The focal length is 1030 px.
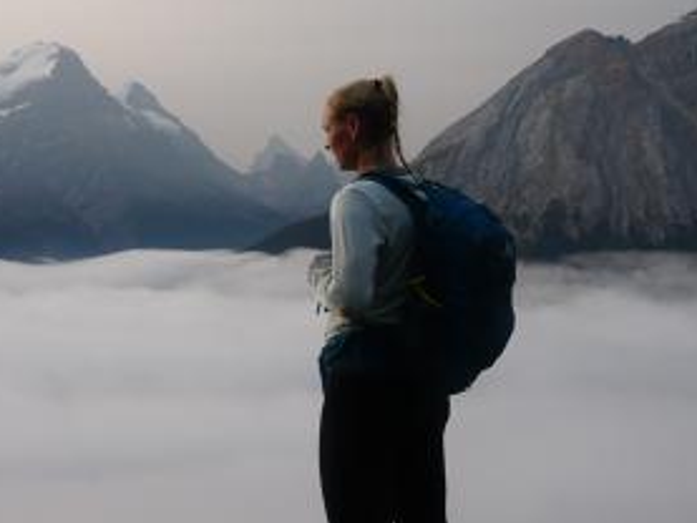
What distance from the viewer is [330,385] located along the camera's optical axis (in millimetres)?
5661

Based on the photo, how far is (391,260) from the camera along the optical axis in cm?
544

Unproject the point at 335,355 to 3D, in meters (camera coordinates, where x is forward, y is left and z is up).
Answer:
(5.62, 0.07, -0.51)

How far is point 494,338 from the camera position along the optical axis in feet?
18.7

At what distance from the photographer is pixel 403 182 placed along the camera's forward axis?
5.66 meters

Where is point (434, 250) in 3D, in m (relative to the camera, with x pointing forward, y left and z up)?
(5.53, -0.46, 0.06)

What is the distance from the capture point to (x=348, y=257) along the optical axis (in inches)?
213

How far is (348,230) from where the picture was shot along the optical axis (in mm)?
5391

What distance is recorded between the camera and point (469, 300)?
18.3ft

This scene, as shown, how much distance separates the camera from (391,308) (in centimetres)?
552

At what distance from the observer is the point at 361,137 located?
584cm

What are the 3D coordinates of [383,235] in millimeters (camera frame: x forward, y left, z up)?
(5389, -185, 139)

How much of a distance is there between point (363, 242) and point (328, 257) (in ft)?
2.11
